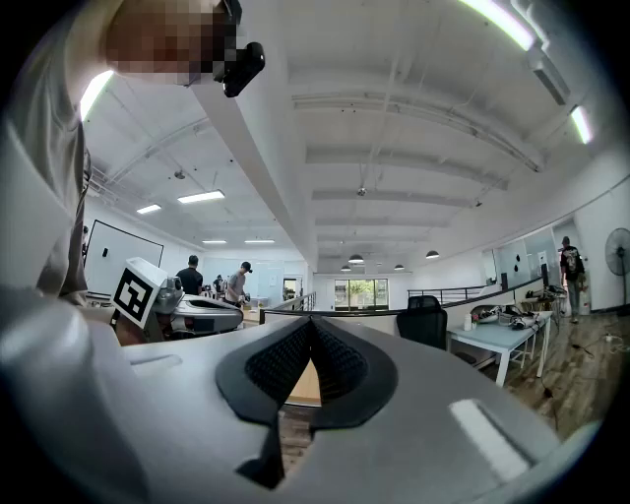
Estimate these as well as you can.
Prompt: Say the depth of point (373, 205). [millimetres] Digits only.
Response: 4297

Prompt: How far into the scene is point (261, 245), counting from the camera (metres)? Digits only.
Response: 6.235

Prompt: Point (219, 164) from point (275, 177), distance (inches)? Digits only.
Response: 96.4

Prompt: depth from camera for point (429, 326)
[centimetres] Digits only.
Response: 110.9

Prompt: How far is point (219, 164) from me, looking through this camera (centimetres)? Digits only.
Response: 268.7

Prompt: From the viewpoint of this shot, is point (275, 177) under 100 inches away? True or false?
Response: True

